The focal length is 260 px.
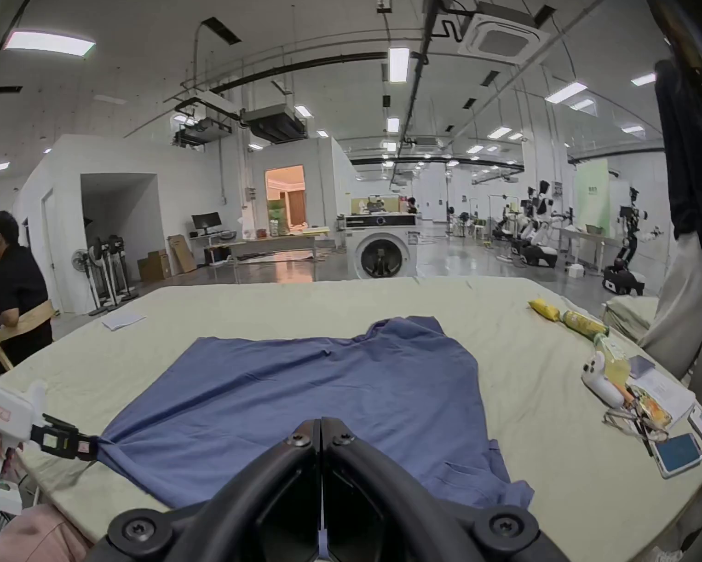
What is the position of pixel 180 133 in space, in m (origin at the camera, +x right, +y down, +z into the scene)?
(-4.021, -3.757, 4.852)

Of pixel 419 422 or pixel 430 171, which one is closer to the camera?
pixel 419 422

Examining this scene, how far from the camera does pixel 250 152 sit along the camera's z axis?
650.1cm

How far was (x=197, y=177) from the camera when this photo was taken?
216.35 inches

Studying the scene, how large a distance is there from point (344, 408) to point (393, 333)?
22.3 cm

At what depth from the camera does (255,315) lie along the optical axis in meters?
0.78

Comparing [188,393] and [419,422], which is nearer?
[419,422]

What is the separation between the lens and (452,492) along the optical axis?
20.4 cm

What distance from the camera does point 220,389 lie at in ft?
1.35

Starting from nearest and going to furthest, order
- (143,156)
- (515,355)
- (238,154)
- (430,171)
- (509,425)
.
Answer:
(509,425)
(515,355)
(143,156)
(238,154)
(430,171)

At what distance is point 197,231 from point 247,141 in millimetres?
2901

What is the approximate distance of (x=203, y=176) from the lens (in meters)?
5.69

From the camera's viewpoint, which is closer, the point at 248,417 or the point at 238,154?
the point at 248,417

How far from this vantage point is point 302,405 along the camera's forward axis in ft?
1.26

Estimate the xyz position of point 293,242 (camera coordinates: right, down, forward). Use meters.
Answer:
(-0.449, -0.309, 2.013)

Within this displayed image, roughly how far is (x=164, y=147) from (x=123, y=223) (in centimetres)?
208.1

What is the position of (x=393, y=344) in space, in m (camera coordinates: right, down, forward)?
(0.091, 0.132, 0.534)

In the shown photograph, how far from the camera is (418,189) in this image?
776.2 centimetres

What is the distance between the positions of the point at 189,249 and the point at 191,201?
120.1 cm

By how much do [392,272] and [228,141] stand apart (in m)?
6.28

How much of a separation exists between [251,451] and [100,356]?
0.63 meters

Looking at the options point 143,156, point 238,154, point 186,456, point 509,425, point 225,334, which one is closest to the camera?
point 186,456

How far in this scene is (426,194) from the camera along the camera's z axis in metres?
7.73
